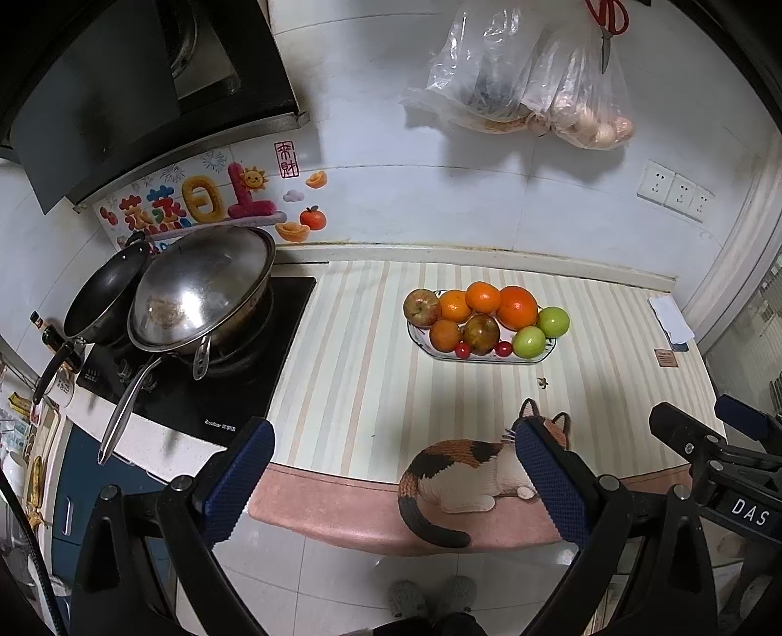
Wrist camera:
**Reading the scene right to left like a line of text, which comes first, the red apple or the wok?**
the red apple

**Does moving the red apple rightward, as the camera sees it, eat into the gap between it and the wok?**
no

